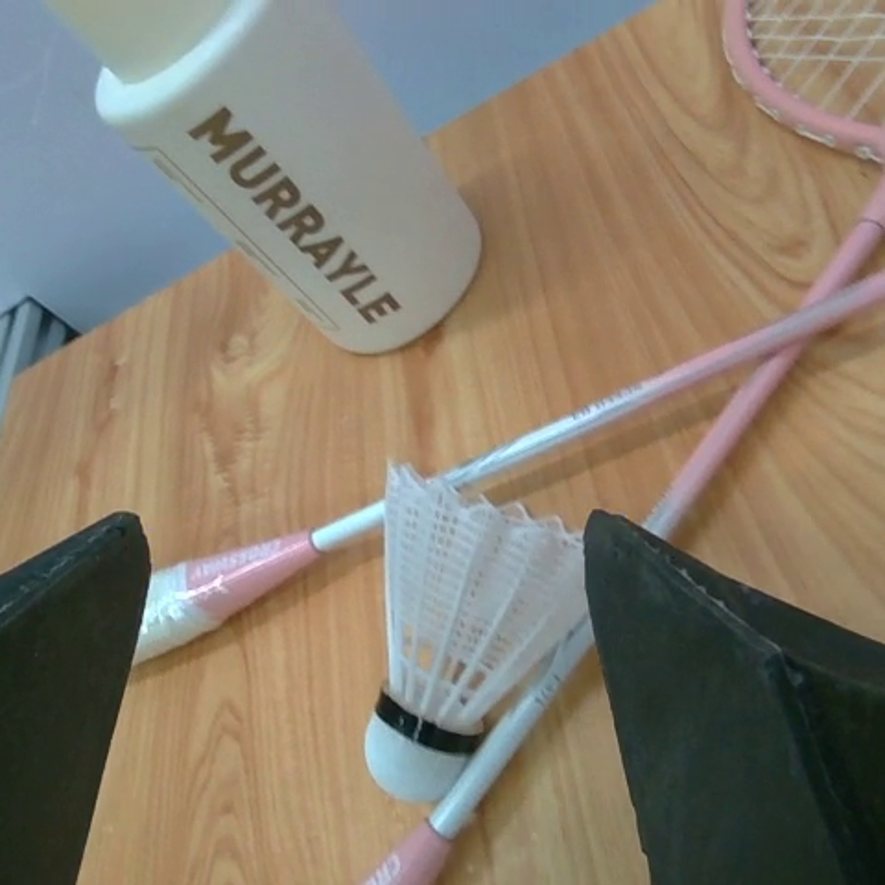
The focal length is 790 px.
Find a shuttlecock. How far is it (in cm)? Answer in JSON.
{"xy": [487, 600], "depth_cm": 17.2}
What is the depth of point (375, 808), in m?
0.209
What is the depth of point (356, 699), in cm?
22.7
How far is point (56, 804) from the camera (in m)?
0.104
